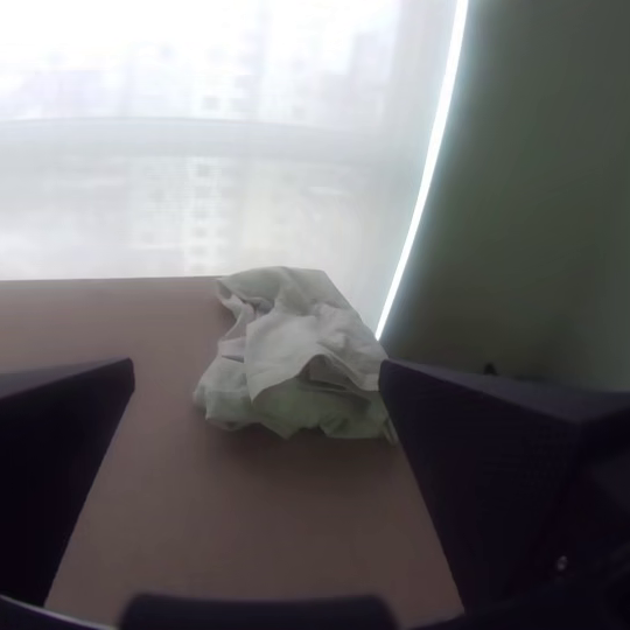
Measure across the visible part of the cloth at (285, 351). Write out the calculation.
Real size ≈ 16.7 cm
Edges: (218, 348), (385, 357)
Apparent size = √((385 - 218)² + (357 - 348)²) = 167 px
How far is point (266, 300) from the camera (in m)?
0.503
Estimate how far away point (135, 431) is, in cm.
33.6
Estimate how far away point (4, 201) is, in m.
0.599
